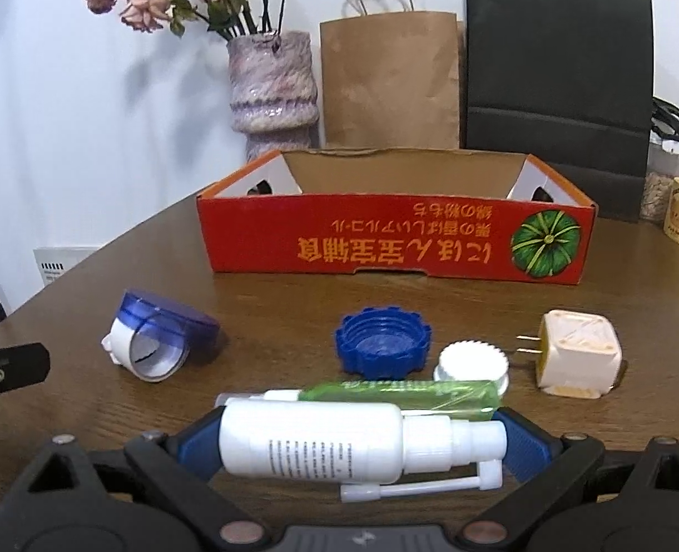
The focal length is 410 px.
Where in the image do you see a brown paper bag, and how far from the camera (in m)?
(390,79), 0.533 m

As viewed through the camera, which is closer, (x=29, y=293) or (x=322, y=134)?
(x=322, y=134)

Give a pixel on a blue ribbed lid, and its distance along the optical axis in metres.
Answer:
(384,340), 0.239 metres

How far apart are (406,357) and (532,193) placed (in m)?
0.309

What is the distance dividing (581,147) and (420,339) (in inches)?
15.96

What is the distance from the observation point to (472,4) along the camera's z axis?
0.421 metres

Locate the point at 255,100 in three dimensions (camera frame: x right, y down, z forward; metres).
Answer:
(-0.119, -0.246, 0.535)

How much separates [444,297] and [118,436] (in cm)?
23.9

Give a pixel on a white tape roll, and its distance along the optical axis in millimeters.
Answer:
[156, 338], 212 millimeters

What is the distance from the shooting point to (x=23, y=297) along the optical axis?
1164mm

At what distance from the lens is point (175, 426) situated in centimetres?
19.8

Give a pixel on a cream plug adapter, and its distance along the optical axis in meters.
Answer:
[579,354], 0.185 meters

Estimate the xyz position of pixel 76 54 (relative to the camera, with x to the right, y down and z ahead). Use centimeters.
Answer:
(-60.8, -52.2, 70.7)

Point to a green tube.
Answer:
(409, 390)

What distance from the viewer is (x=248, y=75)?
0.523 meters

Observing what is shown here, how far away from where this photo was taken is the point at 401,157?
506mm

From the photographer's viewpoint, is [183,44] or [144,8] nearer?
[144,8]

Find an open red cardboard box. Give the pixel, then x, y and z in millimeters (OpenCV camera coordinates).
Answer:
(398, 240), at (45, -28, 319)

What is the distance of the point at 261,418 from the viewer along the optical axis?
11.5cm

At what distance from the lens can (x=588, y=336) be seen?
0.633 ft

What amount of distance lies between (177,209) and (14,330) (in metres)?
0.321

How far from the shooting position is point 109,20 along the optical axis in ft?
2.150

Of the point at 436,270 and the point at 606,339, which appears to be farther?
the point at 436,270
